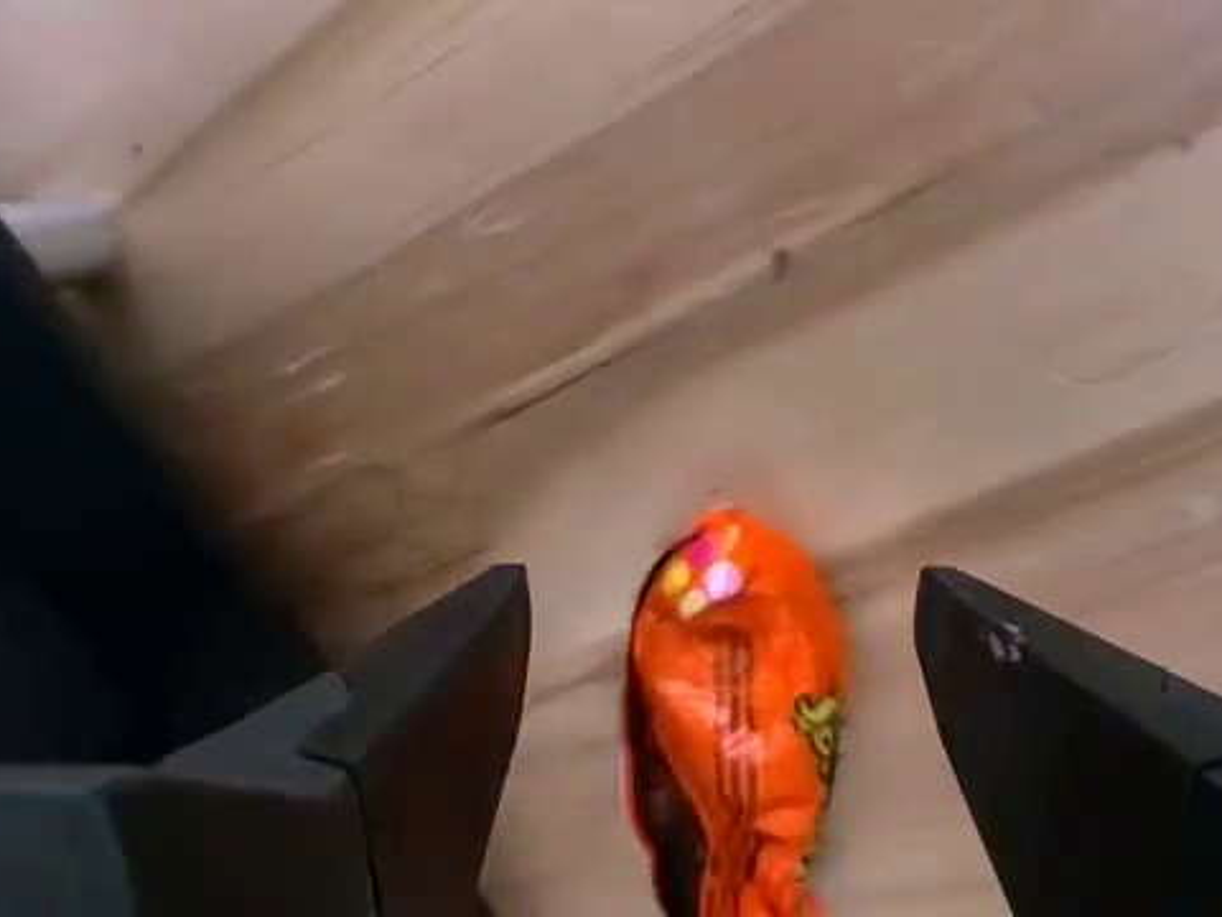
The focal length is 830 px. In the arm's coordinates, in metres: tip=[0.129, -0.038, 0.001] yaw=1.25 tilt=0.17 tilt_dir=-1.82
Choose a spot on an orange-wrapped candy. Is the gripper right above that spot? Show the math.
Orange-wrapped candy: pixel (739, 653)
Going straight down, the gripper lands at: (735, 596)
Gap right in the image ≈ 0.002 m
Gap up in the image ≈ -0.008 m
Image right, in the arm's axes = (cos(yaw), sin(yaw)) = (cos(1.25), sin(1.25)) = (0.315, 0.949)
Image up, in the arm's axes = (-sin(yaw), cos(yaw)) = (-0.949, 0.315)
Move = gap right * image right + gap up * image up = 0.002 * (0.315, 0.949) + (-0.008) * (-0.949, 0.315) = (0.008, -0.001) m
Goal = tip + move = (0.129, -0.038) + (0.008, -0.001) = (0.137, -0.039) m
Length of the move = sqrt(0.008^2 + (-0.001)^2) = 0.008 m
Lined up (within 0.02 m)? 0.008 < 0.02, so yes
